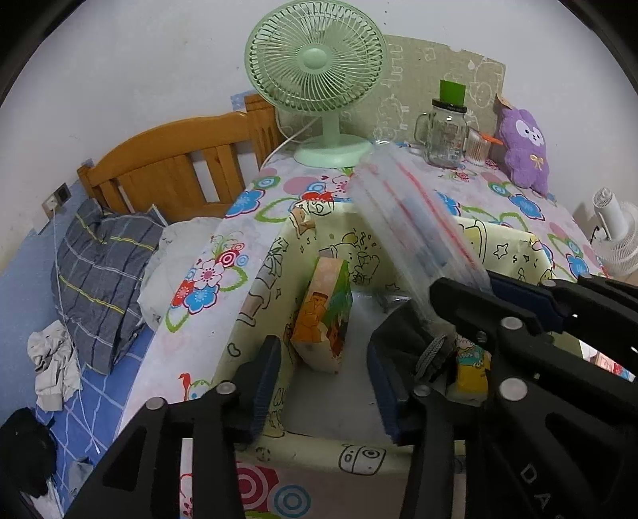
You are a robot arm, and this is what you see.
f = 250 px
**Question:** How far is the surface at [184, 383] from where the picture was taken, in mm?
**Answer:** 184 millimeters.

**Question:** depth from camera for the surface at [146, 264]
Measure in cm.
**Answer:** 59.1 centimeters.

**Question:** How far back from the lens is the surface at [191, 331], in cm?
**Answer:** 22.0 centimeters.

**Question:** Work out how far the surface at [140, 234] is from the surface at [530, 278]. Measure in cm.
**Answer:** 89.9 centimeters.

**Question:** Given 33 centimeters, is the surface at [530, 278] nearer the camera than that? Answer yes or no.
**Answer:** Yes.

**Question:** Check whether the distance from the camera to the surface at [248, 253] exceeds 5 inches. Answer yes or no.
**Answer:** Yes.

